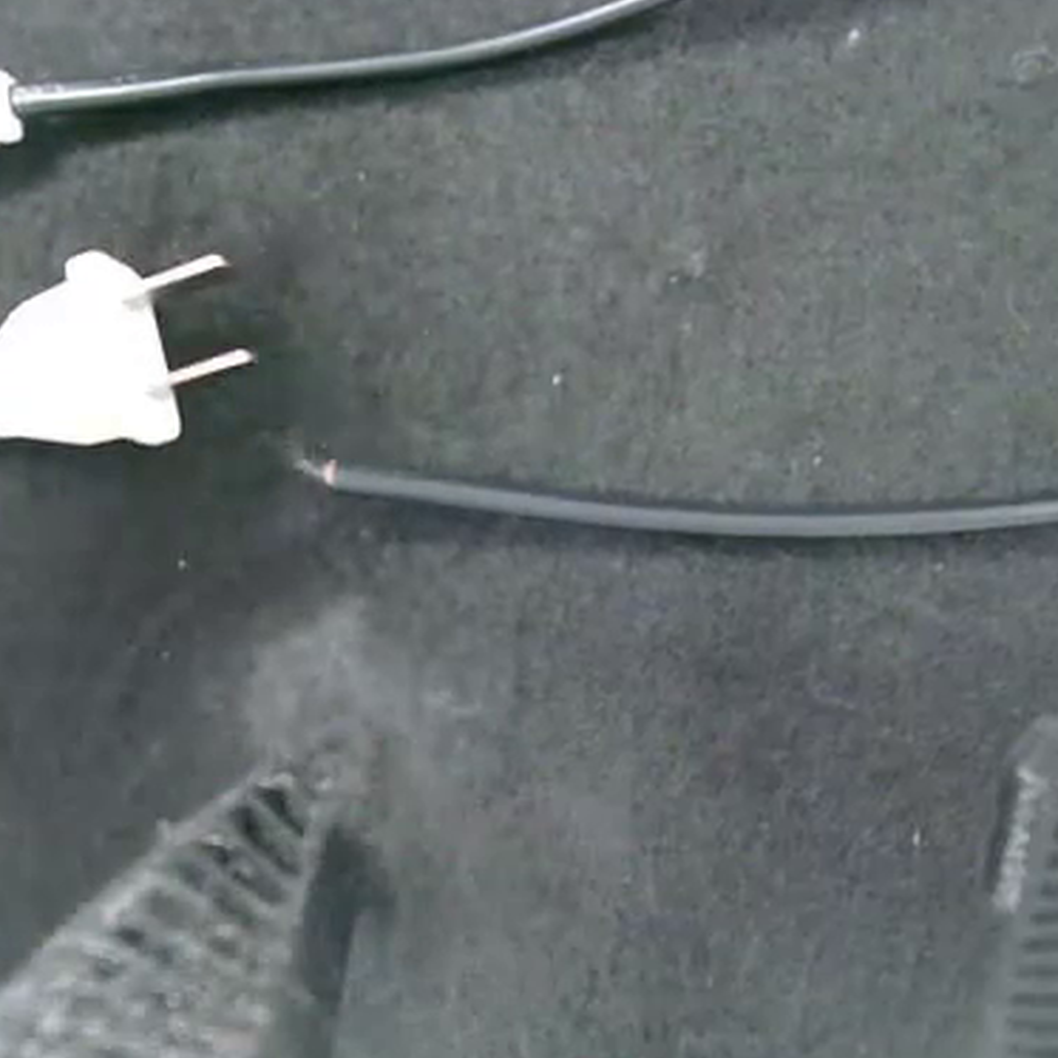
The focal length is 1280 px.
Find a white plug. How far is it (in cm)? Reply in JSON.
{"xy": [72, 370], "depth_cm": 16.5}
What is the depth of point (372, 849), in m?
0.164
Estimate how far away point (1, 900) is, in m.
0.169
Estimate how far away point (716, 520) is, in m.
0.164
